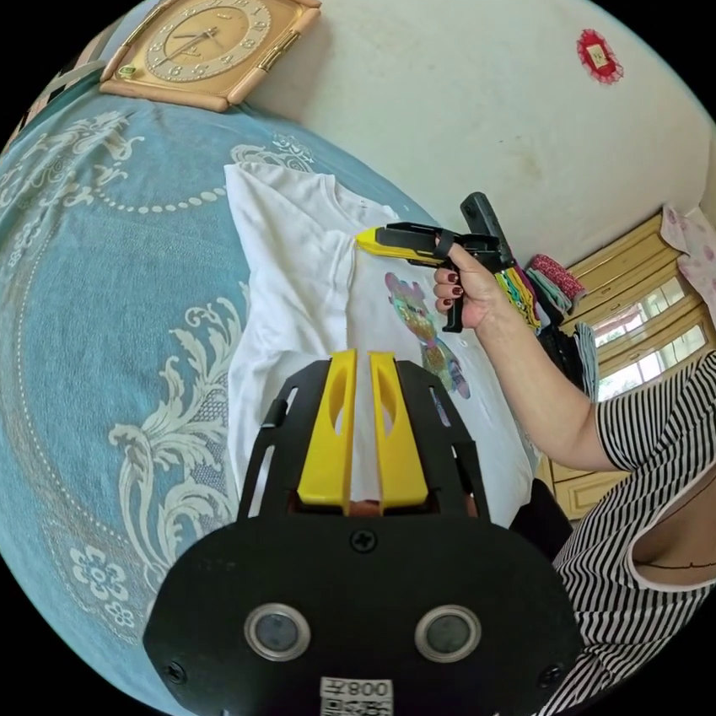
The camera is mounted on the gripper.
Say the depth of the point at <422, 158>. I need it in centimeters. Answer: ~75.5 centimeters
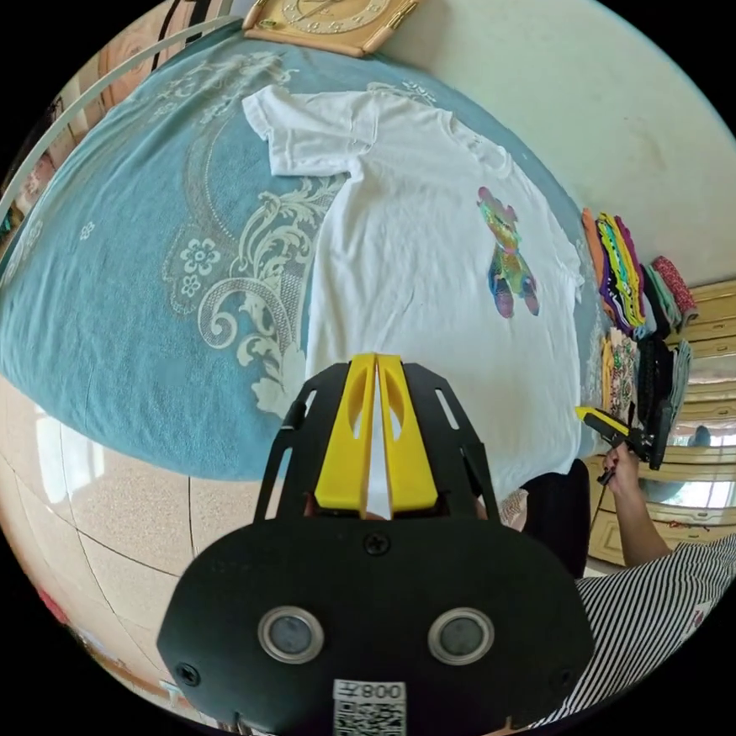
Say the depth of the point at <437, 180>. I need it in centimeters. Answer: ~30.9 centimeters
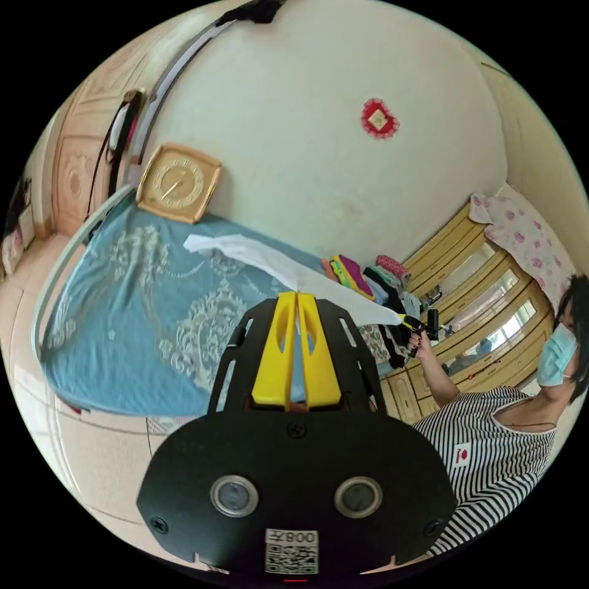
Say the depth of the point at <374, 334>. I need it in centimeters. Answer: ~128.2 centimeters
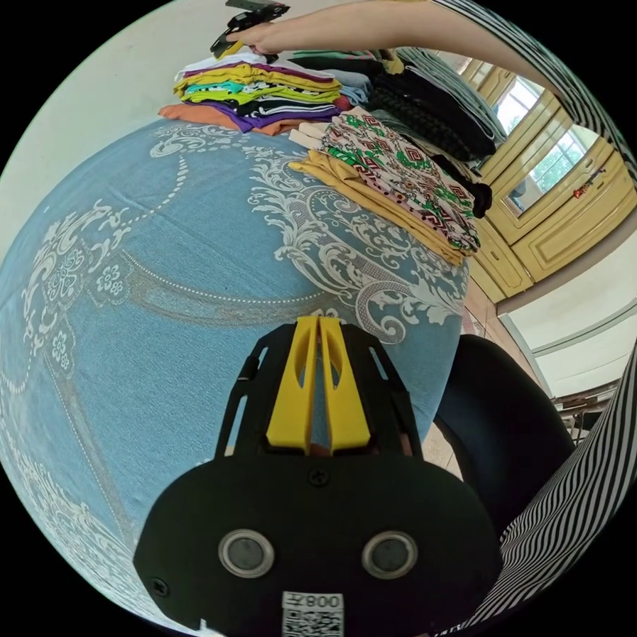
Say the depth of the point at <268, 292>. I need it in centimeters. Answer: ~23.9 centimeters
